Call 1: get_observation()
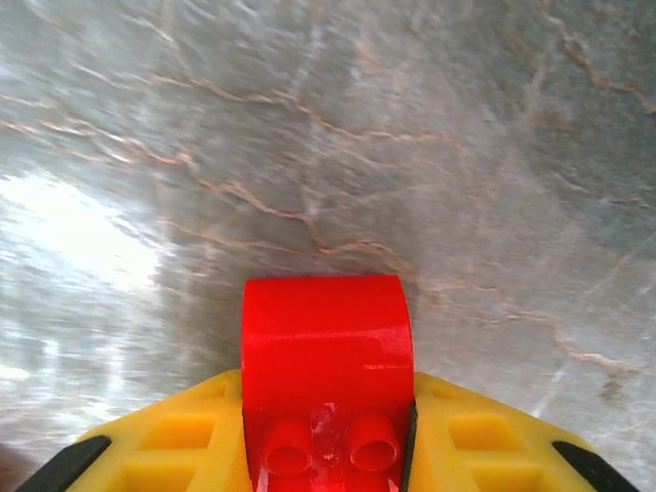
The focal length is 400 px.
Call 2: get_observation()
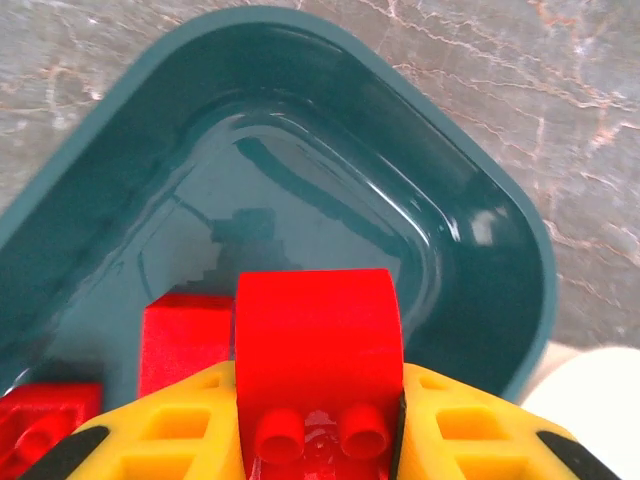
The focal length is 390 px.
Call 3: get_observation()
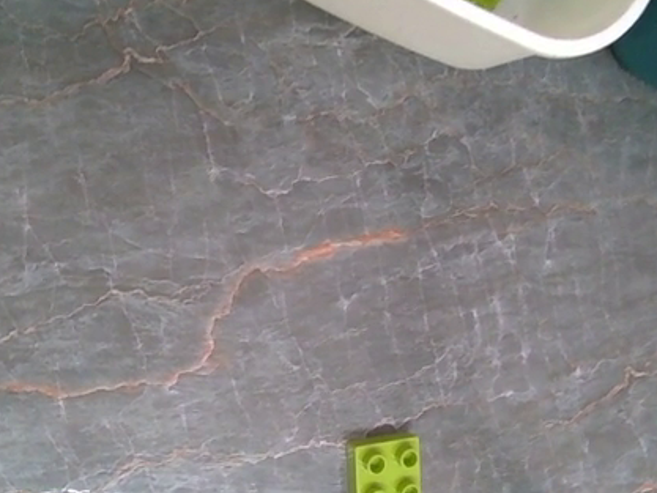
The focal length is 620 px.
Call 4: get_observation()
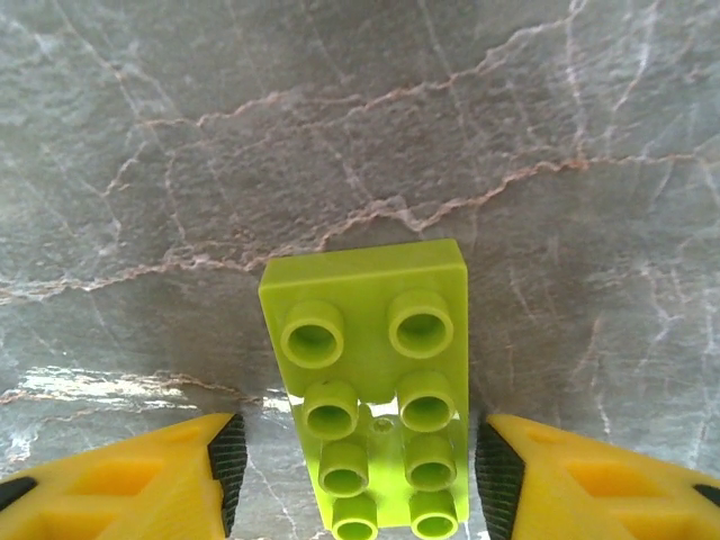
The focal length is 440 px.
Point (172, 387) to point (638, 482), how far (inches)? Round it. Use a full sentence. The real-world distance between point (172, 387) and point (638, 482) is approximately 3 in.
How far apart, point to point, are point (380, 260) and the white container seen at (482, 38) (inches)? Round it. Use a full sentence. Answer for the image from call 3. The actual distance between point (380, 260) and the white container seen at (482, 38) is close to 4 in.
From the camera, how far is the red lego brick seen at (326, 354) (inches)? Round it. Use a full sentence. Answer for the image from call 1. The depth of the red lego brick seen at (326, 354) is 3 in.
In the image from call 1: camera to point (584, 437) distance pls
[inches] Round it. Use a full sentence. The distance from the camera to point (584, 437) comes out to 5 in.
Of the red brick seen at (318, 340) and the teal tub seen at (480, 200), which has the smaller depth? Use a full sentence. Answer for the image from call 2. Looking at the red brick seen at (318, 340) and the teal tub seen at (480, 200), what sits nearer the lens is the red brick.
